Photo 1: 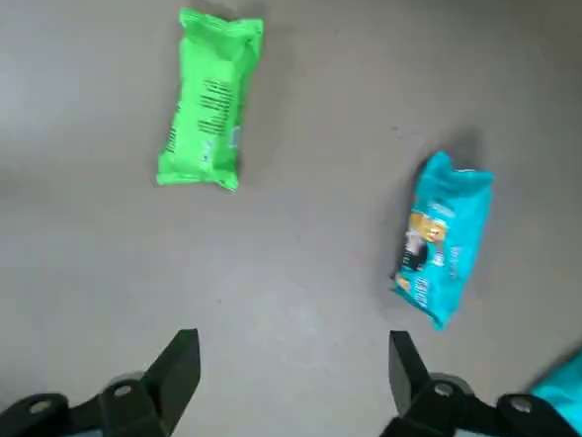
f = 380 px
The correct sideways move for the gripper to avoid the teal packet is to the left.
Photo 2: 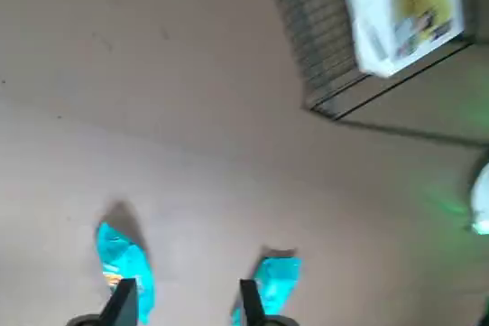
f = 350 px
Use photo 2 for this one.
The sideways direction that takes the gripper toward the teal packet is left.
